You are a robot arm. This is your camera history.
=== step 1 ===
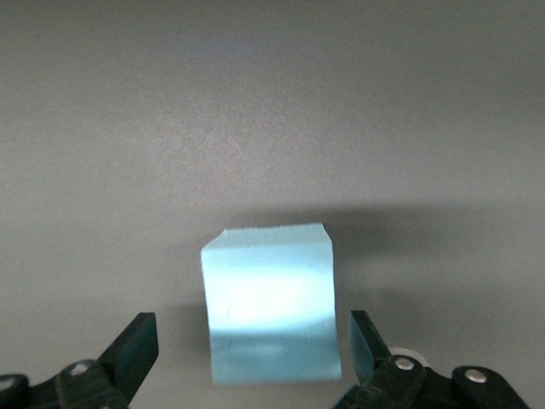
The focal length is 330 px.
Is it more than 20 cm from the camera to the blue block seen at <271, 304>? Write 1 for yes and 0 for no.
0
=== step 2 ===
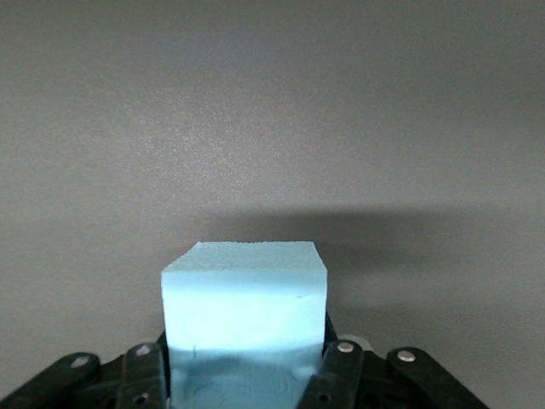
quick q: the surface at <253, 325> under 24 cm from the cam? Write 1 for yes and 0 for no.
1
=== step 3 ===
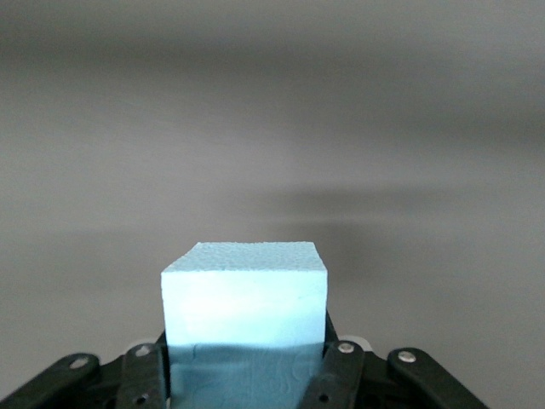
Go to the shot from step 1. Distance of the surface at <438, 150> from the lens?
18.8 cm
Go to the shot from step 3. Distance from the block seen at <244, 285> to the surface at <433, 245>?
32.1 cm
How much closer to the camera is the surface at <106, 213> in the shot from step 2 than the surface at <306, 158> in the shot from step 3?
19.3 cm
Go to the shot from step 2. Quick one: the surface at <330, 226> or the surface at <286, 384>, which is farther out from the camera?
the surface at <330, 226>
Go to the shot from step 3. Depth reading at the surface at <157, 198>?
36.0 cm
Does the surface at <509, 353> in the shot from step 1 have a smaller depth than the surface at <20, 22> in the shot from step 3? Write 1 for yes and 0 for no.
1
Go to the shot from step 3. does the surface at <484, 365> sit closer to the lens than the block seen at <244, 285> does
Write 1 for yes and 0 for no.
0
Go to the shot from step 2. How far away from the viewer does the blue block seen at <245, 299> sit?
11.1 cm
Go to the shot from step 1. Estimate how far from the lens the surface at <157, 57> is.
19.1 cm
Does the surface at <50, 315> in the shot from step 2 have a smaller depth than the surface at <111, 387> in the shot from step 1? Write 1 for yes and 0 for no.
0
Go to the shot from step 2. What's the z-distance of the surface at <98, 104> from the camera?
16.4 cm
